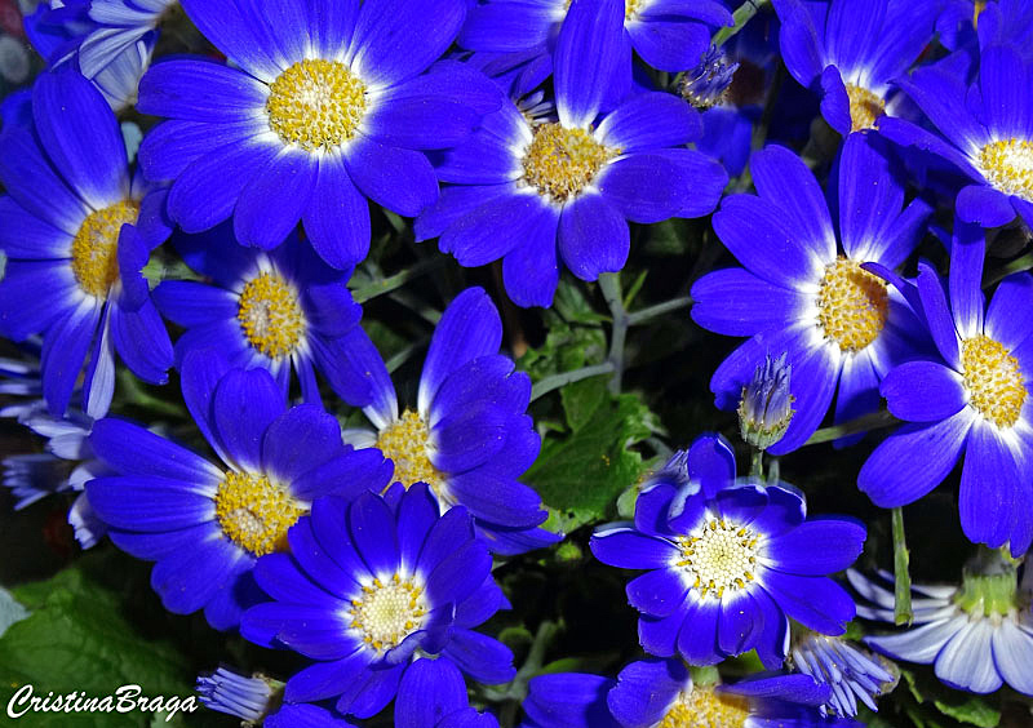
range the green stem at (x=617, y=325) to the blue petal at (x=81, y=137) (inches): 3.1
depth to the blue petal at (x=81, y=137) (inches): 8.7
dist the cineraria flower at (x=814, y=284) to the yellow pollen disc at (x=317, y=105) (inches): 2.8
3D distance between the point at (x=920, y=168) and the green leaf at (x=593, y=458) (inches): 2.3
